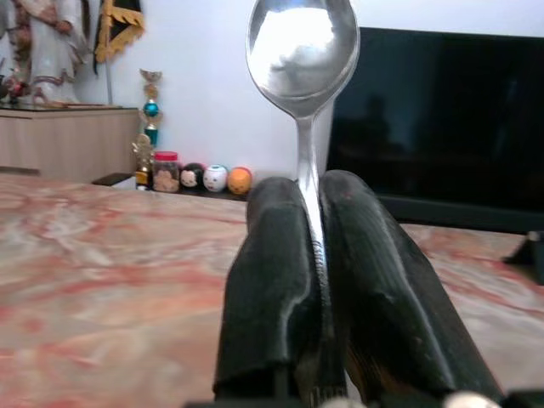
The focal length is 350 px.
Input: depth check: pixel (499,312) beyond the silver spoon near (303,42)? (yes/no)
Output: yes
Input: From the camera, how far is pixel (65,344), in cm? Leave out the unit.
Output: 32
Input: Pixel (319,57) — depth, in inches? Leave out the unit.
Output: 4
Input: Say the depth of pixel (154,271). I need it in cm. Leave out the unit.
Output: 46
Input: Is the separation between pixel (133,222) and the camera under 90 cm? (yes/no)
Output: yes
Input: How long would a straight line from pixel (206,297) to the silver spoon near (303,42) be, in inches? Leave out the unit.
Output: 14
